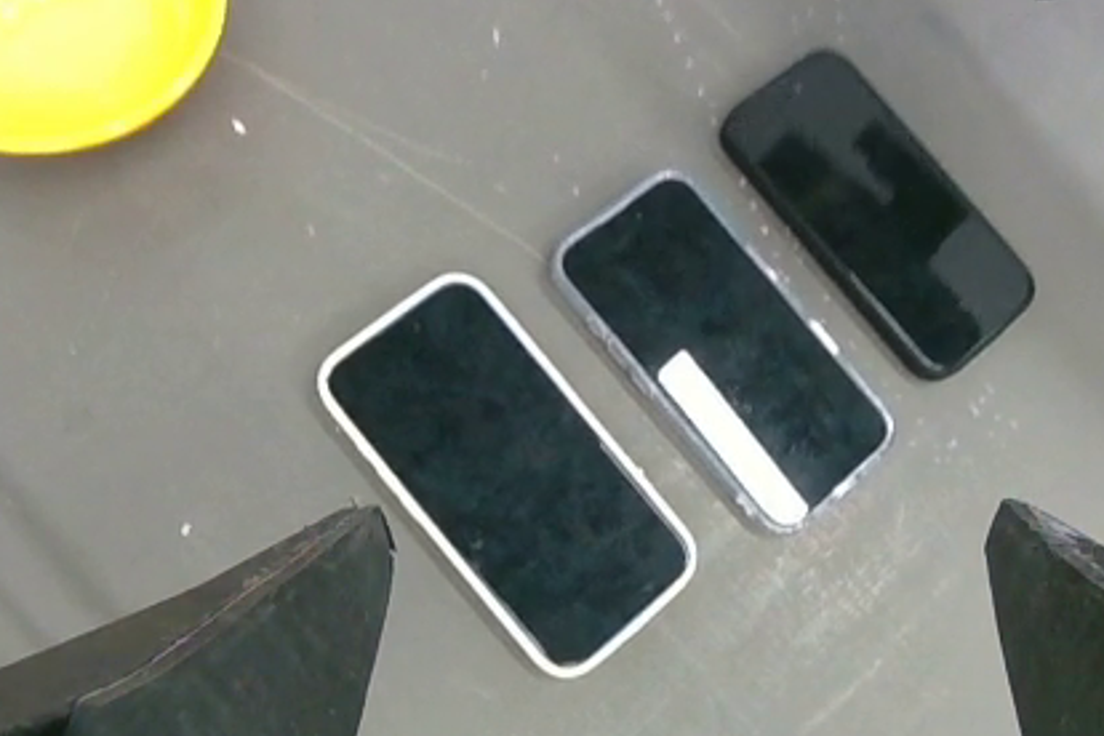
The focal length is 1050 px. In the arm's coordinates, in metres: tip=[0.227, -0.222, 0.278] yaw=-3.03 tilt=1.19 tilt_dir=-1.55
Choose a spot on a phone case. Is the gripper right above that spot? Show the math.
Phone case: pixel (750, 494)
Spot straight below the gripper: (536, 654)
Error right in the picture ≈ 0.083 m
Error up in the picture ≈ 0.063 m
Picture right, in the arm's axes = (cos(yaw), sin(yaw)) = (cos(-3.03), sin(-3.03)) = (-0.994, -0.111)
Picture up, in the arm's axes = (-sin(yaw), cos(yaw)) = (0.111, -0.994)
Move = error right × picture right + error up × picture up = 0.083 × (-0.994, -0.111) + 0.063 × (0.111, -0.994) = (-0.076, -0.072) m
Target = tip + move = (0.227, -0.222) + (-0.076, -0.072) = (0.151, -0.294) m
Distance to move = √((-0.076)² + (-0.072)²) = 0.105 m
Lined up (within 0.02 m)? 0.105 ≥ 0.02, so no
